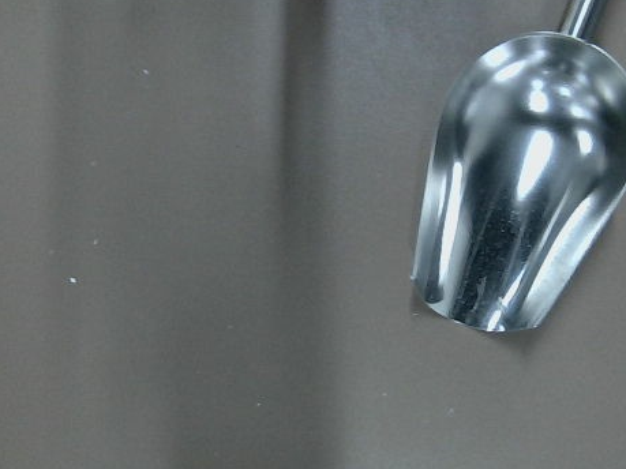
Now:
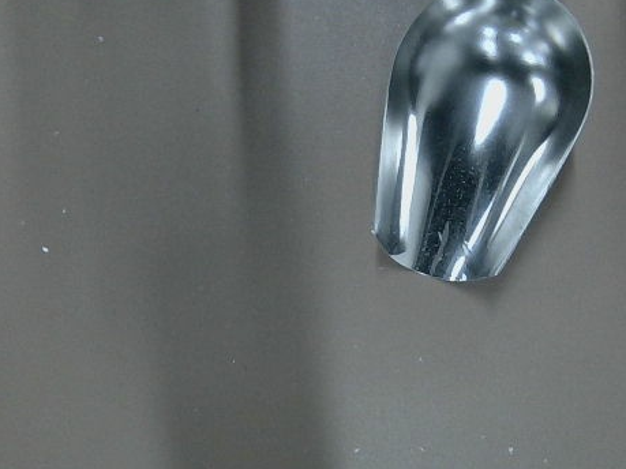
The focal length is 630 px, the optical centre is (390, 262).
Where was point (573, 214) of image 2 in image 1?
[612, 269]
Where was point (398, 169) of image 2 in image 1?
[440, 216]
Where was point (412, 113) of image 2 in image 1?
[457, 161]
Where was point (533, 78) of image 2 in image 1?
[579, 131]
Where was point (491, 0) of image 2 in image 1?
[541, 53]
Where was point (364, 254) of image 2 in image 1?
[399, 298]
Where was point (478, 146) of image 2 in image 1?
[520, 196]
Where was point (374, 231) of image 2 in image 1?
[412, 276]
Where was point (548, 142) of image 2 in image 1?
[593, 196]
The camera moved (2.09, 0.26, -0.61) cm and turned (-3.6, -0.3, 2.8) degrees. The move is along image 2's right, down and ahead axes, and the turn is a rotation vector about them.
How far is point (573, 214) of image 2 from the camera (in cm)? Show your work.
In image 1: (612, 269)
Lens distortion: small
With the camera's turn undone = (612, 269) rotated by (3.6, 0.3, -2.8) degrees = (615, 218)
Disparity in x = 615 - 573 = 42 px
Pixels from centre = 615 - 390 = 225 px
Depth = (focal length * move right - pixels from centre * move ahead) / disparity = (630 * 2.09 - 225 * (-0.61)) / 42 = (1316.7 - (-137.25)) / 42 = 1453.95 / 42 = 34.6 cm
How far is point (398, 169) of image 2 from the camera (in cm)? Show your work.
In image 1: (440, 216)
Lens distortion: small
With the camera's turn undone = (440, 216) rotated by (3.6, 0.3, -2.8) degrees = (440, 173)
Disparity in x = 440 - 398 = 42 px
Pixels from centre = 440 - 390 = 50 px
Depth = (focal length * move right - pixels from centre * move ahead) / disparity = (630 * 2.09 - 50 * (-0.61)) / 42 = (1316.7 - (-30.5)) / 42 = 1347.2 / 42 = 32.1 cm
